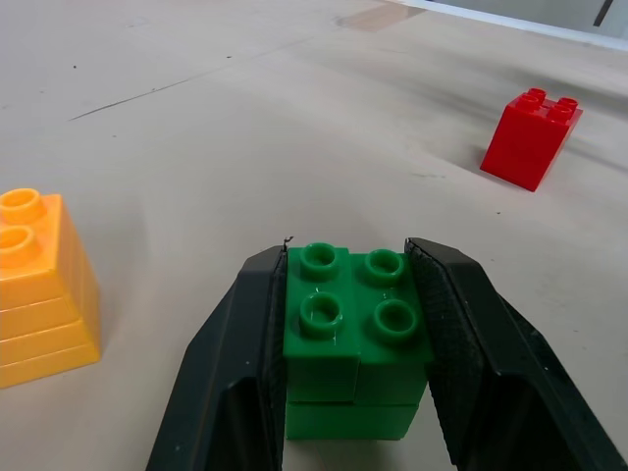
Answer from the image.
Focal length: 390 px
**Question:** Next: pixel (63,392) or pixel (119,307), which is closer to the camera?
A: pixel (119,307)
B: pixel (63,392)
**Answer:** B: pixel (63,392)

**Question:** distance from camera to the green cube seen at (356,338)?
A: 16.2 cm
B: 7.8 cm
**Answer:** B: 7.8 cm

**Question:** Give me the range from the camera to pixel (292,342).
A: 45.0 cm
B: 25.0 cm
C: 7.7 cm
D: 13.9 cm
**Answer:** C: 7.7 cm

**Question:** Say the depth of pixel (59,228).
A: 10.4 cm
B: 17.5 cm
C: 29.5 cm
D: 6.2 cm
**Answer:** A: 10.4 cm

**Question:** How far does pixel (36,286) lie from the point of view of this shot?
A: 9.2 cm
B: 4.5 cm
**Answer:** A: 9.2 cm

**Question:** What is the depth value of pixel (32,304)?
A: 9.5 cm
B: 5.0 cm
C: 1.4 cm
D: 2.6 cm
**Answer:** A: 9.5 cm

